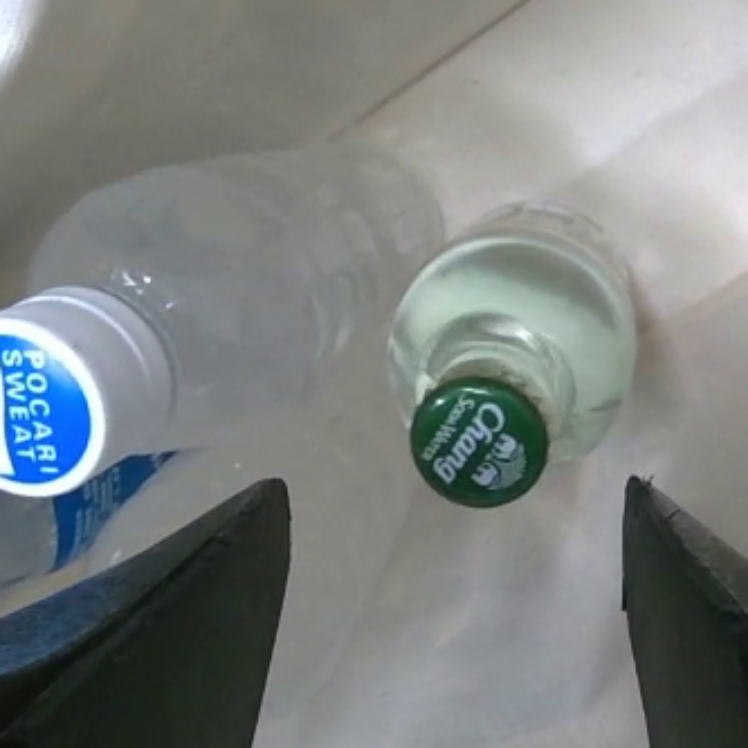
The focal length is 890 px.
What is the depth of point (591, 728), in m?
0.201
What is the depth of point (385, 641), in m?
0.268
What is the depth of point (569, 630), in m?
0.234
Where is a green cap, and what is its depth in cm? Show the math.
Location: (477, 434)
Edges: (412, 442), (546, 442)
Span in the image = 546 − 412 = 134 px
Physical span ≈ 2.6 cm
Depth = focal length × physical span / span in the image = 890 × 2.6 / 134 = 17.3 cm
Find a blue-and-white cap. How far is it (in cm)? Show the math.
Location: (52, 389)
Edges: (12, 307), (94, 474)
Span in the image = √((94 − 12)² + (474 − 307)²) = 186 px
Physical span ≈ 2.9 cm
Depth = focal length × physical span / span in the image = 890 × 2.9 / 186 = 13.9 cm
